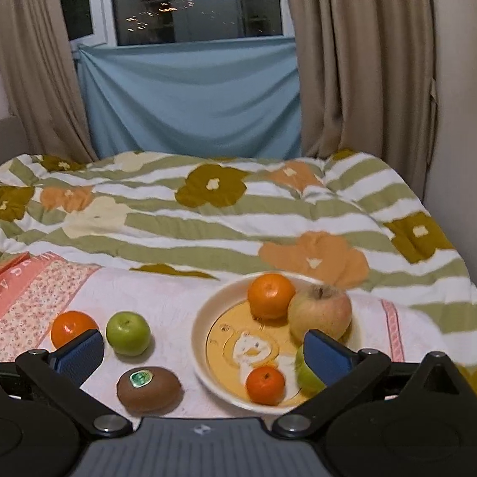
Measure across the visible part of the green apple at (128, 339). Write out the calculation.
Physical span ≈ 5.2 cm
Opposite edges: (128, 311), (128, 356)
Span in the image = 356 − 311 = 45 px
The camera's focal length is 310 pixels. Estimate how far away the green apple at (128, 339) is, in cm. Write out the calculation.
Depth = focal length × physical span ÷ span in the image = 310 × 5.2 ÷ 45 = 35.8 cm
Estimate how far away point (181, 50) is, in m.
1.283
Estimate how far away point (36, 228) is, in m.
1.036
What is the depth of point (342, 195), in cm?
102.4
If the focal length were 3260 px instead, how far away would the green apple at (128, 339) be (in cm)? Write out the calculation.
Depth = focal length × physical span ÷ span in the image = 3260 × 5.2 ÷ 45 = 376.7 cm
